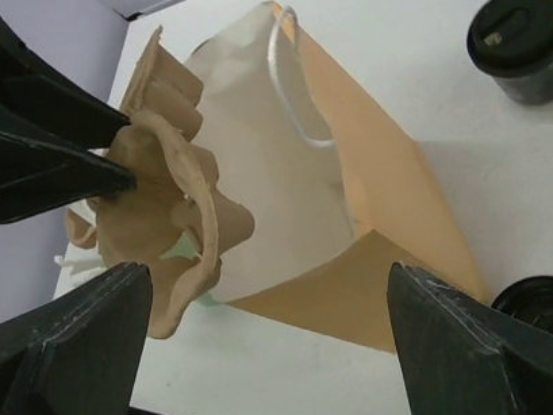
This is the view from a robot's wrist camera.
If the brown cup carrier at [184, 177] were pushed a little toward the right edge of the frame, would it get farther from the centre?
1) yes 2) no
2
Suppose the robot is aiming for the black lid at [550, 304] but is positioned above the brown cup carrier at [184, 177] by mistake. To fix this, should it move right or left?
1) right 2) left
1
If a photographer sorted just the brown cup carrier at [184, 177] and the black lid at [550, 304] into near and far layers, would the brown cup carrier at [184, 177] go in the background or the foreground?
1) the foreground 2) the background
1
